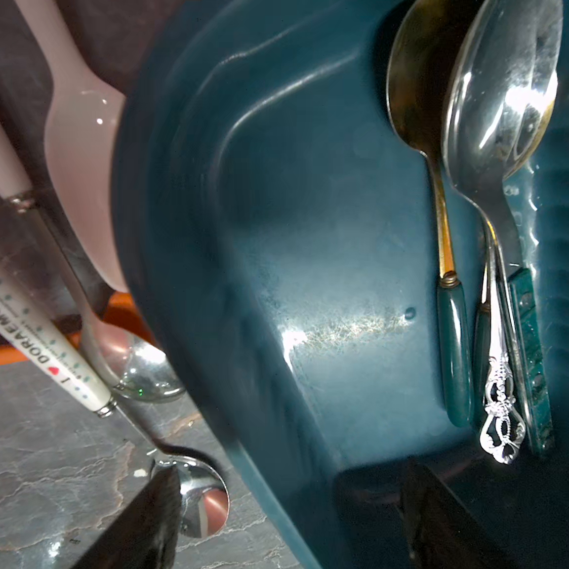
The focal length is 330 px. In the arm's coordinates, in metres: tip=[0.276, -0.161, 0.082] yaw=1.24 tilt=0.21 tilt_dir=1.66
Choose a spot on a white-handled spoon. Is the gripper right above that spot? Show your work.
White-handled spoon: at (81, 128)
Where the gripper would land: (268, 365)
Error right in the image ~ -0.056 m
Error up in the image ~ 0.090 m
Image right, in the arm's axes = (cos(yaw), sin(yaw)) = (cos(1.24), sin(1.24)) = (0.325, 0.946)
Image up, in the arm's axes = (-sin(yaw), cos(yaw)) = (-0.946, 0.325)
Move = error right * image right + error up * image up = -0.056 * (0.325, 0.946) + 0.090 * (-0.946, 0.325) = (-0.103, -0.024) m
New position = tip + move = (0.276, -0.161) + (-0.103, -0.024) = (0.173, -0.185) m
Length of the move = sqrt((-0.103)**2 + (-0.024)**2) = 0.106 m
Lined up (within 0.02 m)? 0.106 >= 0.02, so no
